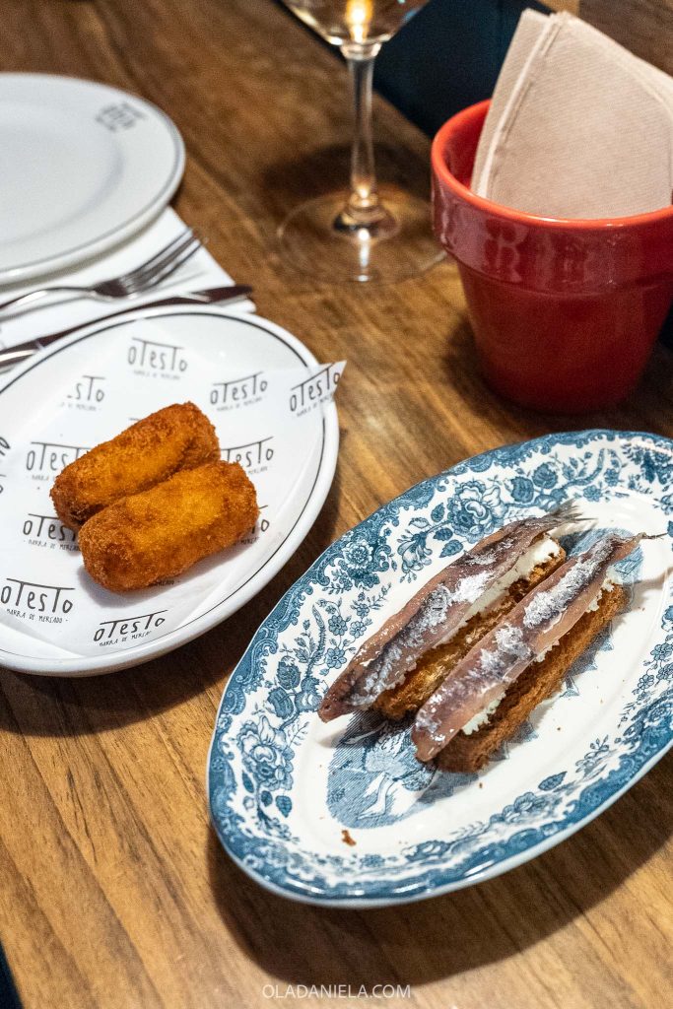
Query: Compute the depth of the golden fried croquette at x=168, y=527 in camera coordinates. Report lengths in cm. Number only.
Result: 50.2
Query: Compute the depth of the glass base at x=360, y=245 in camera coordinates. Report lengths in cm. Number only.
Result: 67.3
Query: Compute the depth of the glass stem at x=363, y=142 in camera coordinates. Report lengths in cm. Number only.
Result: 66.1
Query: Compute the depth of the toasted bread slice at x=531, y=688 in camera coordinates. Report lengths in cm. Number only.
Result: 44.8
Query: Compute the depth of point x=399, y=286 in camera coordinates. Report lengths in cm. Number only.
Result: 64.7
Query: Compute the depth of the anchovy fillet at x=434, y=614 in camera coordinates. Report lengths in cm. Number only.
Result: 45.2
Query: Does point x=222, y=356 lie beyond 100 centimetres of the camera? True or false?
Result: False
